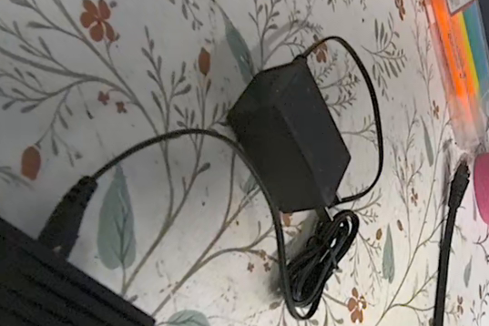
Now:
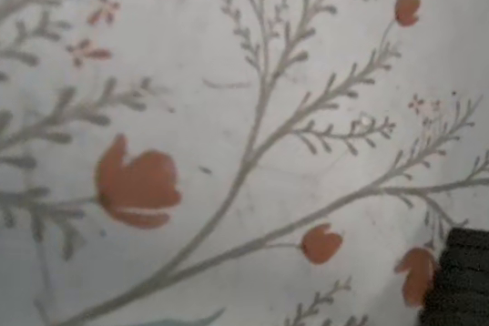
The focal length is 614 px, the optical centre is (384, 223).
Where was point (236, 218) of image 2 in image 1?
out of view
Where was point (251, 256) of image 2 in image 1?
out of view
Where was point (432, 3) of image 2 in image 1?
out of view
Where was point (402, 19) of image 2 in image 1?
out of view
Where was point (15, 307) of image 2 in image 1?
out of view
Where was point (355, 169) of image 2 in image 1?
out of view
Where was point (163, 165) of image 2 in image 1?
out of view
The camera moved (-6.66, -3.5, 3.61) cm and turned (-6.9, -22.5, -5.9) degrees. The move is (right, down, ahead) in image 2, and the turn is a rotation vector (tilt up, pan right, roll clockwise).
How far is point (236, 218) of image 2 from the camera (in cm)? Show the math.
Same point in image 1: out of view, so can't triangulate
Depth ≈ 9.3 cm
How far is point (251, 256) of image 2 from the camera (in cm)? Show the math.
Same point in image 1: out of view, so can't triangulate
Depth ≈ 9.5 cm
